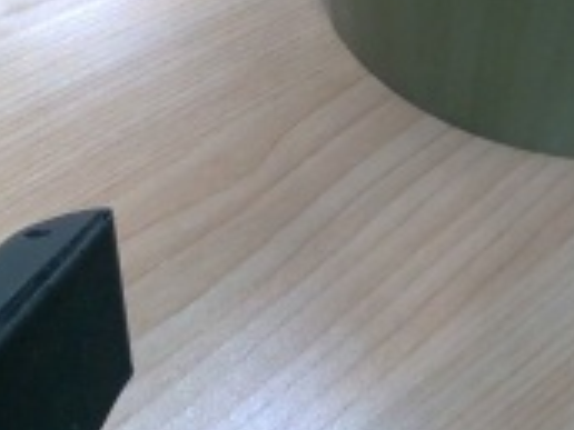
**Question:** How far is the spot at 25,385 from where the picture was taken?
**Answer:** 7.7 centimetres, roughly.

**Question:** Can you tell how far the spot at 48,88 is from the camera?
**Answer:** Estimated at 22.1 centimetres.

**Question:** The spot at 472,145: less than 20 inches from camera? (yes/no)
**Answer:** yes

